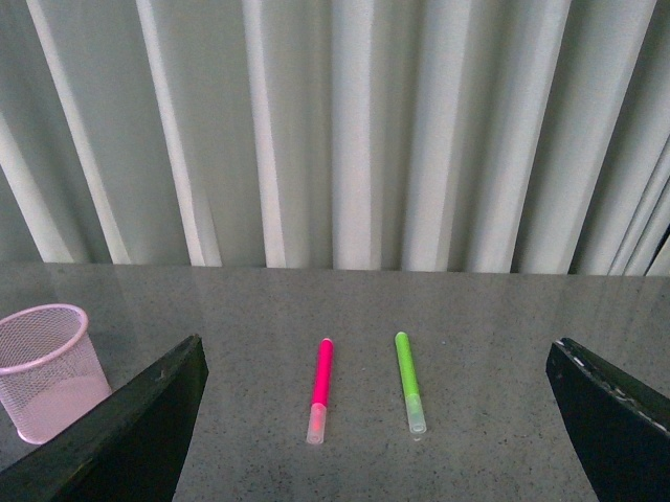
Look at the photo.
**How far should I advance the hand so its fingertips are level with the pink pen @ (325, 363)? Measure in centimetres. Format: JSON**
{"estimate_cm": 26.1}

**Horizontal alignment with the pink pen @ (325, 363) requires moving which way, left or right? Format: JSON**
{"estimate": "left"}

